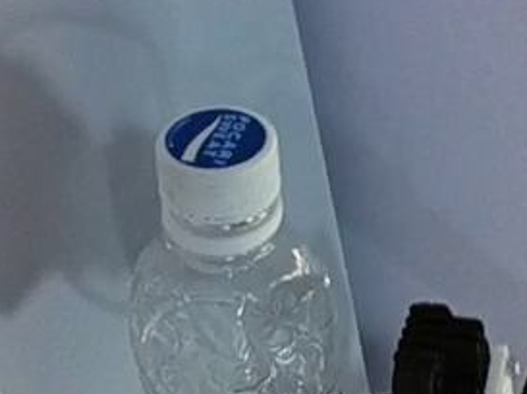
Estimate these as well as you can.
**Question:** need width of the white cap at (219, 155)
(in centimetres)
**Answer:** 2.9 centimetres.

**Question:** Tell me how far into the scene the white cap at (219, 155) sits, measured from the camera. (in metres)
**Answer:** 0.152 metres.

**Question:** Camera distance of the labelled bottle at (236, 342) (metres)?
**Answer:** 0.177 metres.

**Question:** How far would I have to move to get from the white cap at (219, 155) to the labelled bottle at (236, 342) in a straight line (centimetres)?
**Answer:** 5.9 centimetres.

